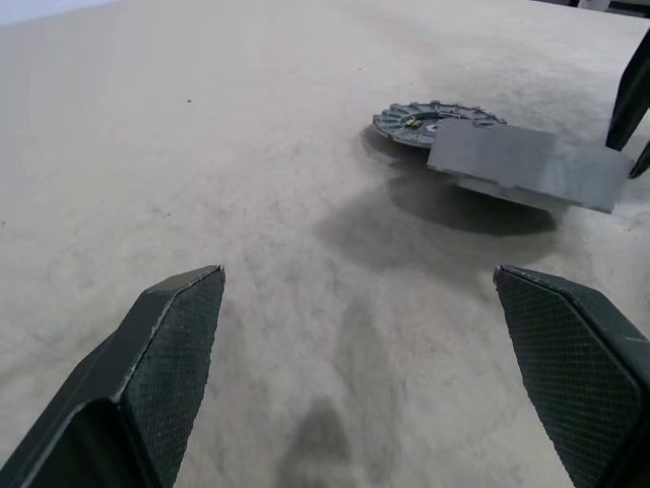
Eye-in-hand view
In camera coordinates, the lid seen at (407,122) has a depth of 0.287 meters.
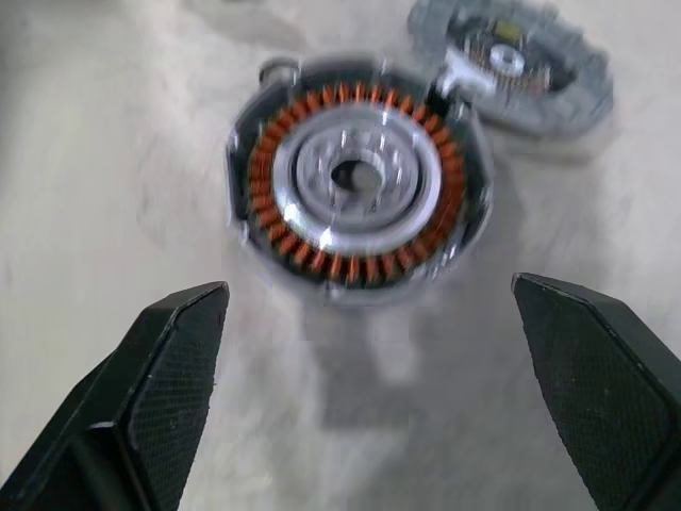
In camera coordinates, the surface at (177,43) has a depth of 0.201 meters.
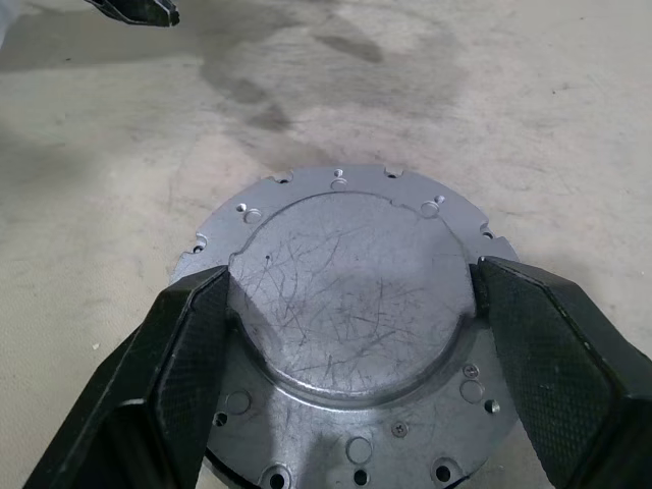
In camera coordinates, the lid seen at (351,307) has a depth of 0.095 meters.
